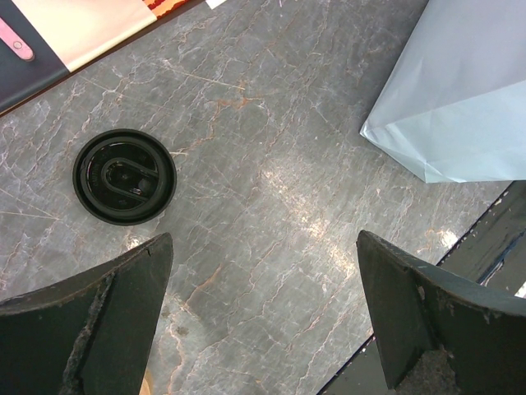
How wide should I open the fingers to get around the lid? [m] Reply in plain English.
Answer:
About 0.088 m, judging by the image.
